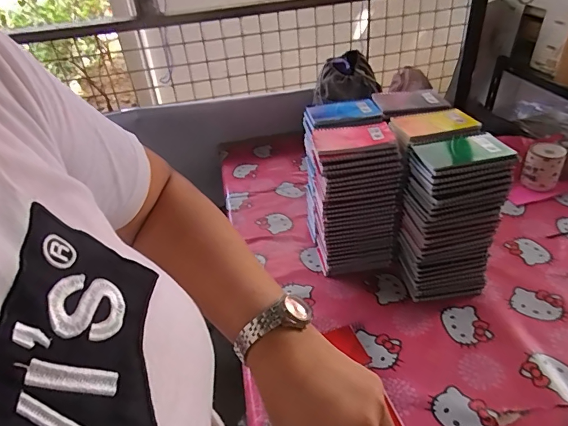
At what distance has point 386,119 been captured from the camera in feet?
2.503

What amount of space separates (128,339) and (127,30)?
1.097 m

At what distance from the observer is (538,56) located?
1193 millimetres

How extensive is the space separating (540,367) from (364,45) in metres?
0.993

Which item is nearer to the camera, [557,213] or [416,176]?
[416,176]

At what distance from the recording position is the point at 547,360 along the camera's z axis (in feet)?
2.139

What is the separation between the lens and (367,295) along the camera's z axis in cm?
79.0

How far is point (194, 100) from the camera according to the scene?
1250 mm

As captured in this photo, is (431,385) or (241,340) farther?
(431,385)

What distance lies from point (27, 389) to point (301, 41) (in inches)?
47.92

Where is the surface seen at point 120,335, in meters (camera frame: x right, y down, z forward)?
(-0.083, 0.062, 0.209)

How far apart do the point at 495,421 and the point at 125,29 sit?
1179 mm

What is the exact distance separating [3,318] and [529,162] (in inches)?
43.50

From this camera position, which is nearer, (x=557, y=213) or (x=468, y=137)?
(x=468, y=137)

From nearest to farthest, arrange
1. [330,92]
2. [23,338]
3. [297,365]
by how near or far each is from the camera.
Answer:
[23,338]
[297,365]
[330,92]

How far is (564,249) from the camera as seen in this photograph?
84.7 centimetres

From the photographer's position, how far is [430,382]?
2.098ft

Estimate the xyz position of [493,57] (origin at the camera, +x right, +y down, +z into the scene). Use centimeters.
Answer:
(68.3, -50.7, 134.8)

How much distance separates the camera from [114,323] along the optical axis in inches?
8.24

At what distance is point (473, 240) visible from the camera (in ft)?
2.312

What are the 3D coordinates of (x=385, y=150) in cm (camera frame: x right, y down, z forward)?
(16.7, -10.2, 67.9)

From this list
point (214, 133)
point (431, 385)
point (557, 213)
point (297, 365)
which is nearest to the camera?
point (297, 365)

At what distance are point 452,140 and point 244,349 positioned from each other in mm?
527
